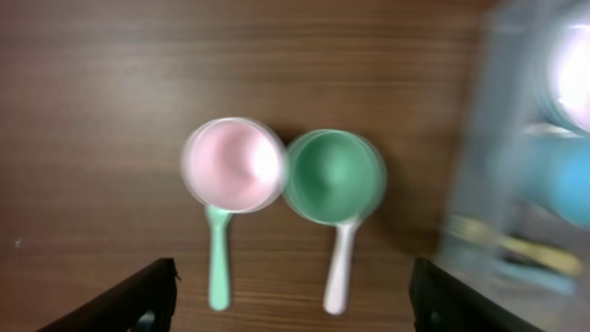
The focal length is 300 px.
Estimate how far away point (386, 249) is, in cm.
33.9
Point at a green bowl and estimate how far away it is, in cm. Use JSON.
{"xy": [335, 189], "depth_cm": 31.6}
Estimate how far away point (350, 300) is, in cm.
34.8
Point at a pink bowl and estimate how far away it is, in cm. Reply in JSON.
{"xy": [234, 150], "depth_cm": 31.9}
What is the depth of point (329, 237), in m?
0.336
